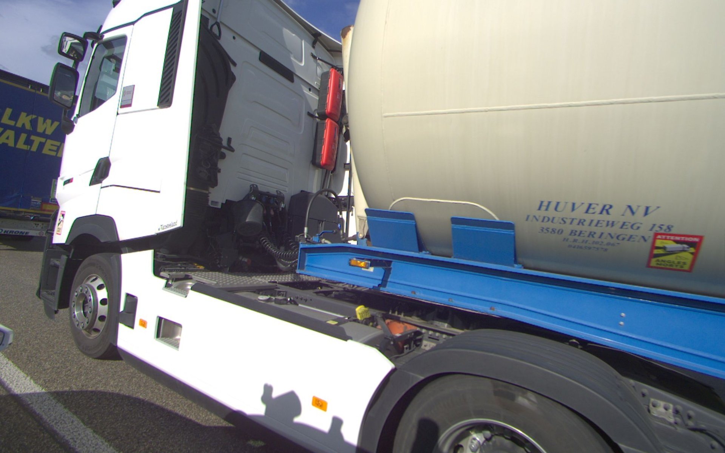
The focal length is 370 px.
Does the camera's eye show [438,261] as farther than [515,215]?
Yes

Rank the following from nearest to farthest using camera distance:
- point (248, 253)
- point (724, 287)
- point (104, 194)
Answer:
1. point (724, 287)
2. point (104, 194)
3. point (248, 253)

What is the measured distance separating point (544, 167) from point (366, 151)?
3.21 ft

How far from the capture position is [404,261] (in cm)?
250

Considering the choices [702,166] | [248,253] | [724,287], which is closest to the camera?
[702,166]

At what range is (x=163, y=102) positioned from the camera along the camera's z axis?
122 inches

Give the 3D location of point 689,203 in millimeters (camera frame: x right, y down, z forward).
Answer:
(1319, -130, 1509)

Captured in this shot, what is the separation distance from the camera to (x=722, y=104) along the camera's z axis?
1.34m

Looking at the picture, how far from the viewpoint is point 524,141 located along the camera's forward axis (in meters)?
1.72

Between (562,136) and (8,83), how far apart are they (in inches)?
463

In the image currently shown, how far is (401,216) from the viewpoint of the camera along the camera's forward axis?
2.30 meters

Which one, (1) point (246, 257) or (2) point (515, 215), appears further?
(1) point (246, 257)

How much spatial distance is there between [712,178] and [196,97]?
10.1 ft

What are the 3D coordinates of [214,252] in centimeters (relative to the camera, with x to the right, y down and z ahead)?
(-152, 15, 377)

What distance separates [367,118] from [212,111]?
6.06 feet

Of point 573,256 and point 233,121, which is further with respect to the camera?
point 233,121

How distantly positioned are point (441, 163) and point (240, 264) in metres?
2.49

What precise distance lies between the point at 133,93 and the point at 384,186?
2.66m

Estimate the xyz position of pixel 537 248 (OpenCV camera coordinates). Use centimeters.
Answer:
(94, 6, 202)

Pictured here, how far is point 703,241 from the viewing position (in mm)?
1562

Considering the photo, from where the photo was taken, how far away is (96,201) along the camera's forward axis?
3552 mm

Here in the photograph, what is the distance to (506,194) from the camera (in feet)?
6.18

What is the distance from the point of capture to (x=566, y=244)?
1.93m
